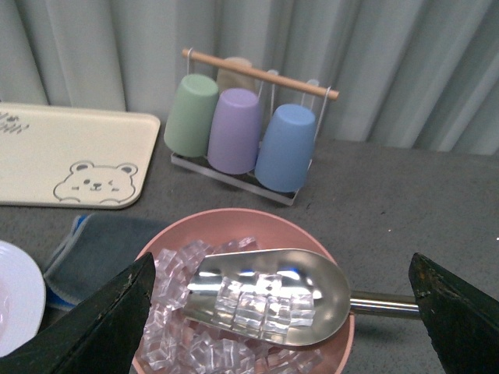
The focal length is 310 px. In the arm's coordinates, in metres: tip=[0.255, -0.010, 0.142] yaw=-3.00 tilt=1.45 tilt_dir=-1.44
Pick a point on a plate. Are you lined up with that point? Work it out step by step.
Plate: pixel (21, 280)
Where the gripper would land, going straight down: below the picture
Error right in the picture ≈ -0.228 m
Error up in the picture ≈ 0.136 m
Picture right, in the arm's axes = (cos(yaw), sin(yaw)) = (cos(-3.00), sin(-3.00)) = (-0.990, -0.141)
Picture up, in the arm's axes = (-sin(yaw), cos(yaw)) = (0.141, -0.990)
Move = error right * picture right + error up * picture up = -0.228 * (-0.990, -0.141) + 0.136 * (0.141, -0.990) = (0.245, -0.102) m
Goal = tip + move = (0.255, -0.010) + (0.245, -0.102) = (0.500, -0.112) m
Length of the move = sqrt(0.245^2 + (-0.102)^2) = 0.265 m
Lined up (within 0.02 m)? 0.265 >= 0.02, so no
